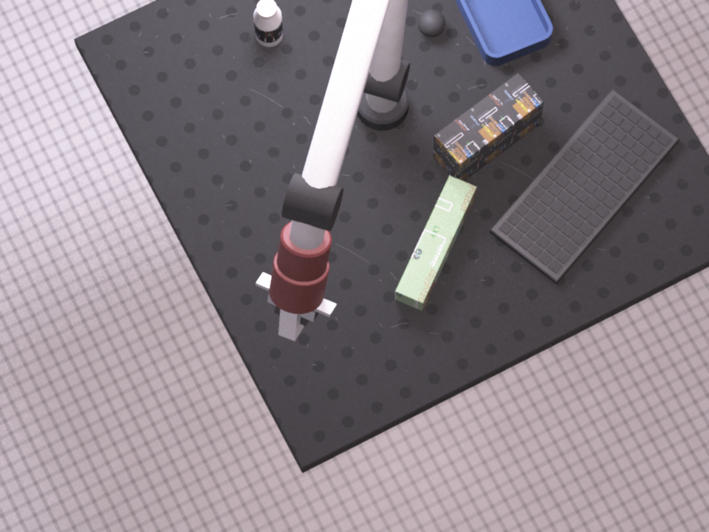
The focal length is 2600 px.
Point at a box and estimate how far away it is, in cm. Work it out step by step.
Position in the image: (436, 243)
Edge pixels: (407, 304), (464, 182)
Size in pixels = √((464 − 407)² + (304 − 182)²) = 135 px
Physical size ≈ 20.8 cm
Depth = focal length × physical size / size in pixels = 2600 × 20.8 / 135 = 400.6 cm
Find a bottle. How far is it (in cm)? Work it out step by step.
Position in the image: (268, 23)
Edge pixels: (254, 24), (282, 22)
Size in pixels = √((282 − 254)² + (24 − 22)²) = 28 px
Physical size ≈ 4.3 cm
Depth = focal length × physical size / size in pixels = 2600 × 4.3 / 28 = 399.3 cm
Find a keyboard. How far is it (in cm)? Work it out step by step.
Position in the image: (584, 186)
Edge pixels: (522, 257), (645, 114)
Size in pixels = √((645 − 522)² + (257 − 114)²) = 189 px
Physical size ≈ 30.1 cm
Depth = focal length × physical size / size in pixels = 2600 × 30.1 / 189 = 414.1 cm
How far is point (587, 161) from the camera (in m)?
3.966
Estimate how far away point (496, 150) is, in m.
3.954
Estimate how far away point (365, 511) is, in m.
4.555
